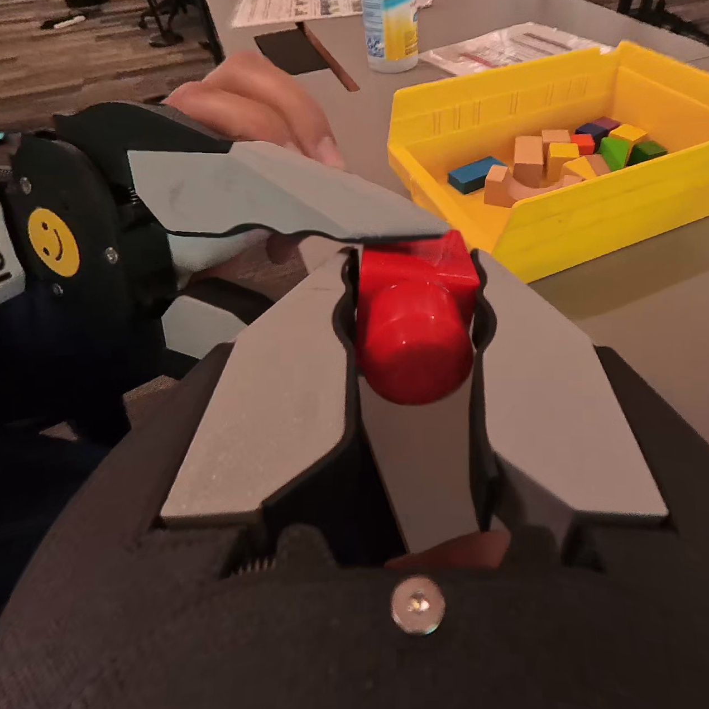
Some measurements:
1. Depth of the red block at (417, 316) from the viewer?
10.1 centimeters
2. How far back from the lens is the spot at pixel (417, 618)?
5.7 centimeters
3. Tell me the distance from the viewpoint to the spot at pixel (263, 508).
6.9 centimeters
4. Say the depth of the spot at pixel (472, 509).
27.2 centimeters
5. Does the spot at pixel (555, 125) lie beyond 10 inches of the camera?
yes
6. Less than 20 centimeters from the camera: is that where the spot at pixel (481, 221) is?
no
